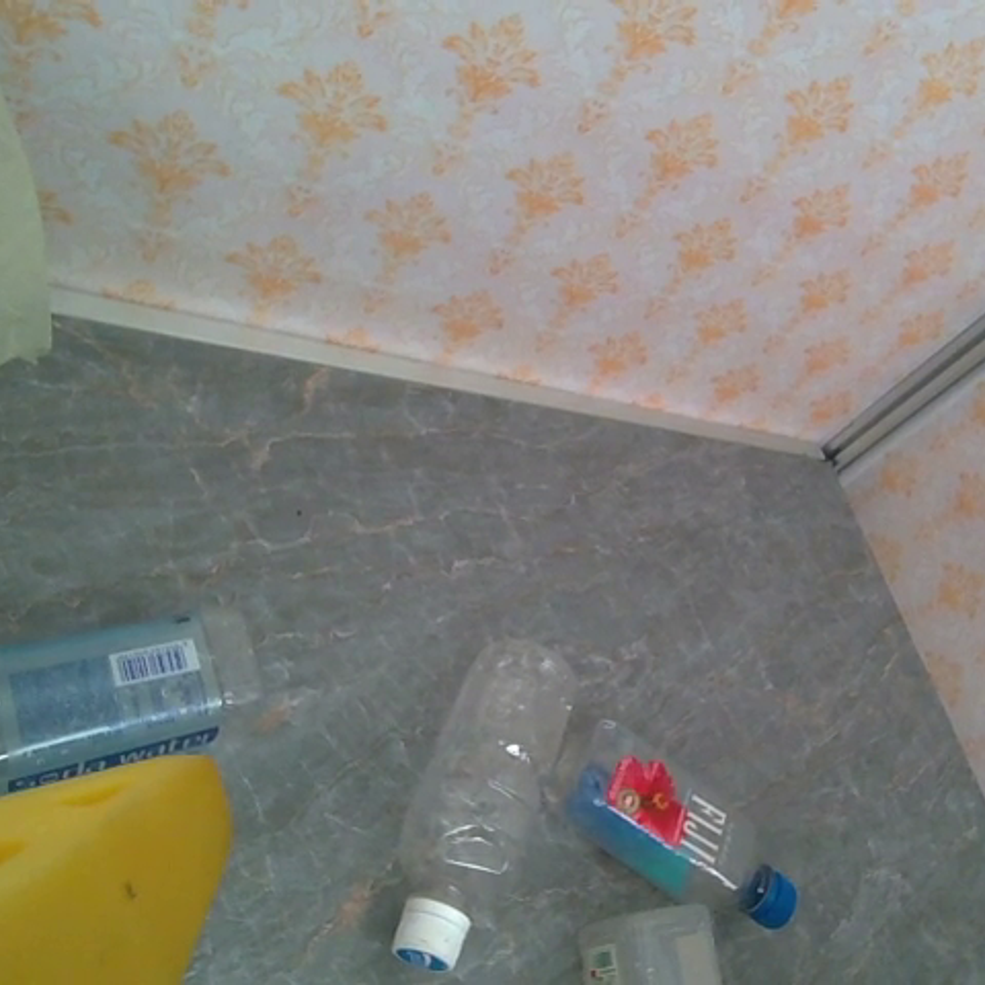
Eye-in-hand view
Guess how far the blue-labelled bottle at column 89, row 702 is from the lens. 31.9 centimeters
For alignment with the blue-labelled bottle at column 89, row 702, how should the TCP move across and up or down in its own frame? 21.0 centimeters to the left; 14.2 centimeters down
